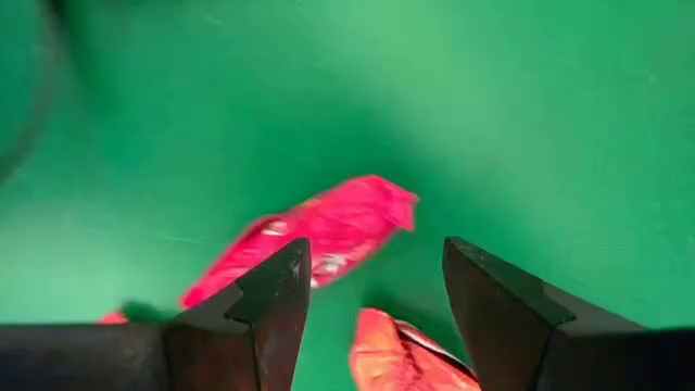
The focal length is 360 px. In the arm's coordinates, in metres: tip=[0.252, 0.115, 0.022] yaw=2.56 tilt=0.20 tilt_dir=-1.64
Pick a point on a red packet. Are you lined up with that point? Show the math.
Red packet: at (325, 235)
Spot straight below the gripper: (381, 241)
Gap right in the image ≈ -0.020 m
Gap up in the image ≈ 0.003 m
Image right, in the arm's axes = (cos(yaw), sin(yaw)) = (cos(2.56), sin(2.56)) = (-0.836, 0.549)
Image up, in the arm's axes = (-sin(yaw), cos(yaw)) = (-0.549, -0.836)
Move = gap right · image right + gap up · image up = -0.020 · (-0.836, 0.549) + 0.003 · (-0.549, -0.836) = (0.015, -0.013) m
New position = tip + move = (0.252, 0.115) + (0.015, -0.013) = (0.267, 0.102) m
Length of the move = √(0.015² + (-0.013)²) = 0.01985 m
Lined up (within 0.02 m)? 0.01985 < 0.02, so yes
